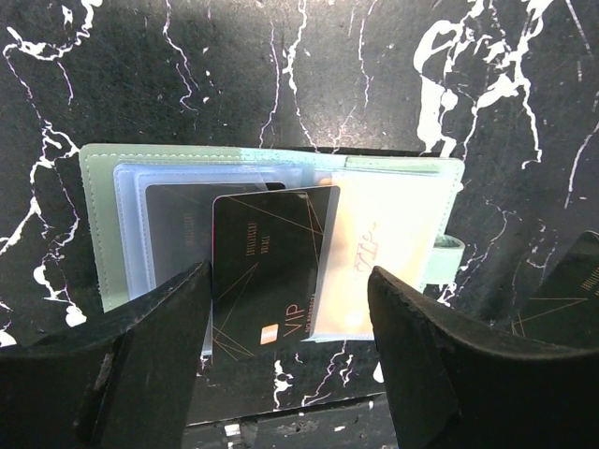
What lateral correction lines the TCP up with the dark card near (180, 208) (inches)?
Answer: Estimate: 1.6 inches left.
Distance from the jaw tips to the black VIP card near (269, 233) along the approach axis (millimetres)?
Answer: 10 millimetres.
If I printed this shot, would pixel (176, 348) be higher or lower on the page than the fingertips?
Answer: In the shot, pixel (176, 348) appears lower than the fingertips.
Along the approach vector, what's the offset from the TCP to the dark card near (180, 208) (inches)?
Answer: Approx. 0.5 inches.
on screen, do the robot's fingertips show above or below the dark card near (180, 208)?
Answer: In the shot, the robot's fingertips are below the dark card near (180, 208).
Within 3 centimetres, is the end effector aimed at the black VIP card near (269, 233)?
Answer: Yes.
